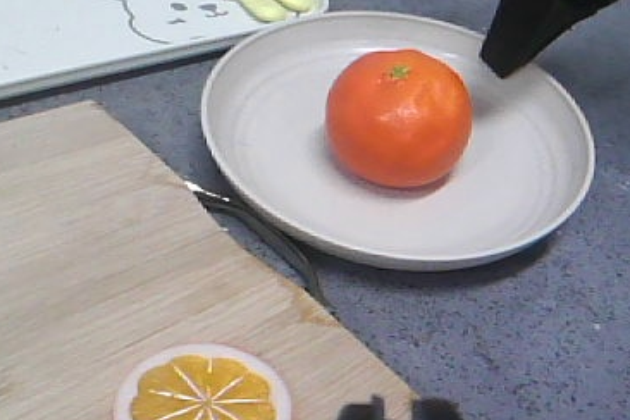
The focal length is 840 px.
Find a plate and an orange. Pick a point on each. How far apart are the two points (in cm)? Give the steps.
Plate: pixel (522, 178), depth ≈ 45.7 cm
Orange: pixel (400, 111), depth ≈ 39.2 cm
Offset across the image ≈ 7.1 cm
Depth offset = 45.7 - 39.2 = 6.5 cm
Total distance = √(offset across the image² + depth offset²) = √(7.1² + 6.5²) = 9.6 cm
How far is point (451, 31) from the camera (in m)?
0.502
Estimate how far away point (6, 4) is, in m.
0.494
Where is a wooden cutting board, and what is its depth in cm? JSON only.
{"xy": [28, 255], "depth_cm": 32.9}
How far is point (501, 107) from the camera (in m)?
0.490
